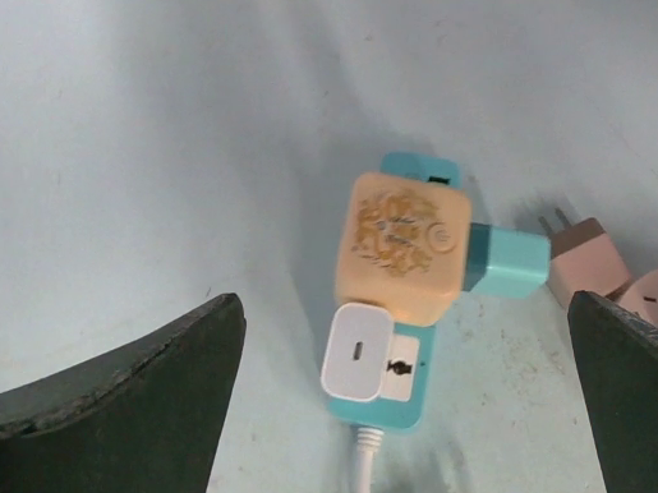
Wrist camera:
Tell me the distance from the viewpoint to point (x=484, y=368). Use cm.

30.8 cm.

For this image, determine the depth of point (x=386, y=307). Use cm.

25.8 cm.

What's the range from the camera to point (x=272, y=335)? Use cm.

32.8 cm.

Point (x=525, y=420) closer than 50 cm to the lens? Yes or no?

Yes.

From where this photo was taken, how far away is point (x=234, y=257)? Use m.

0.348 m.

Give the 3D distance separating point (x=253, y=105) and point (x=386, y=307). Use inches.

7.8 in.

